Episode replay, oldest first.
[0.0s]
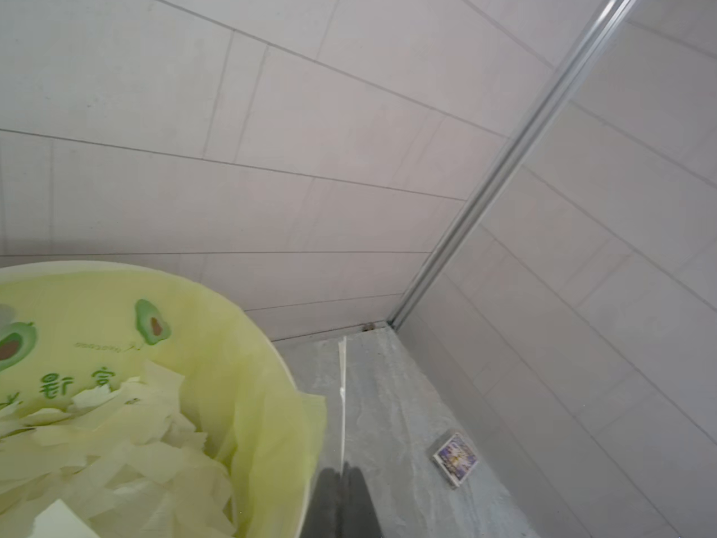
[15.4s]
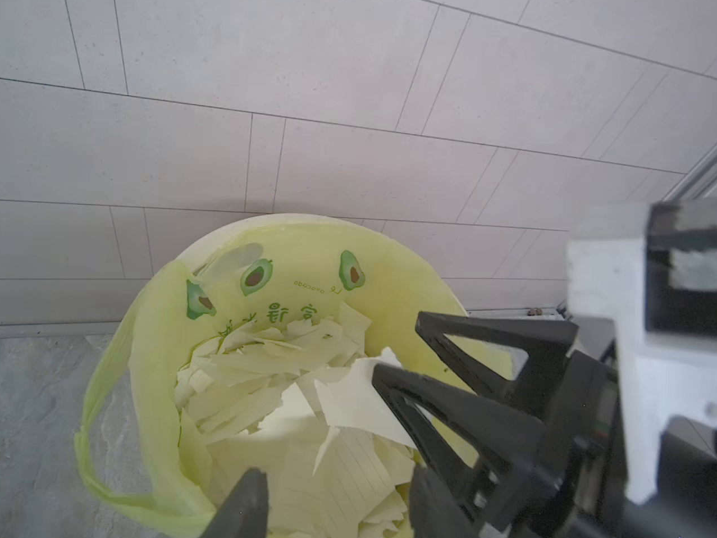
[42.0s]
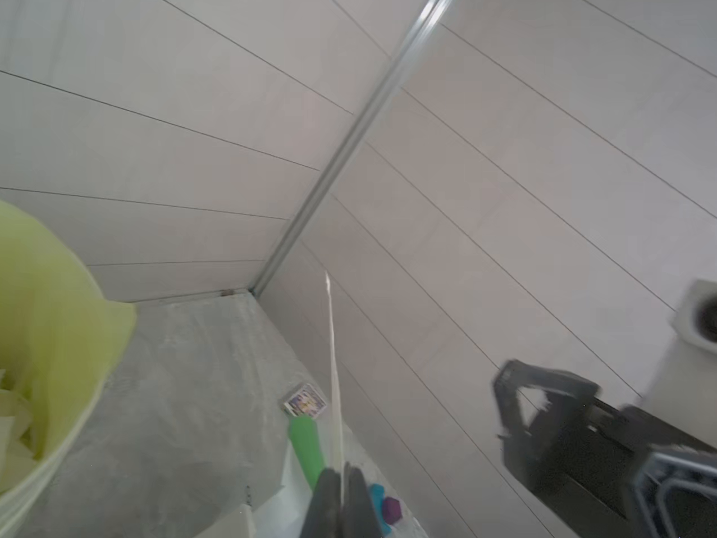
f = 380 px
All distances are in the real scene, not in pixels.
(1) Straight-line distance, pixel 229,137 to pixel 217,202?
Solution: 12.0 centimeters
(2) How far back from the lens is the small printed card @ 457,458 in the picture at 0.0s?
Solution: 69.1 centimeters
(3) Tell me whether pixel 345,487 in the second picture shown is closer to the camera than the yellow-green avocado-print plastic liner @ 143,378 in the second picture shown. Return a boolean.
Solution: false
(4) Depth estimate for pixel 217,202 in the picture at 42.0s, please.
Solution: 65.7 centimeters
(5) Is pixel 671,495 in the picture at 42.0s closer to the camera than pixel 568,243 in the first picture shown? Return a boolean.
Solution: true
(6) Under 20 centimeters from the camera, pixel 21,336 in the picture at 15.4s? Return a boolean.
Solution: false
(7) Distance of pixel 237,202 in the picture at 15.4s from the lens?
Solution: 47.5 centimeters
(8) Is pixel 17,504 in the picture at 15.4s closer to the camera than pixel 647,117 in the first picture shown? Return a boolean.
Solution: true
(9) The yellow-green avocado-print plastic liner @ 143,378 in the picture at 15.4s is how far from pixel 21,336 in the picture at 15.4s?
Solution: 40.0 centimeters
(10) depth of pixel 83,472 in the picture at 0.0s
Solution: 27.3 centimeters
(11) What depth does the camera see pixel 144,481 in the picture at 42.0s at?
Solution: 47.5 centimeters
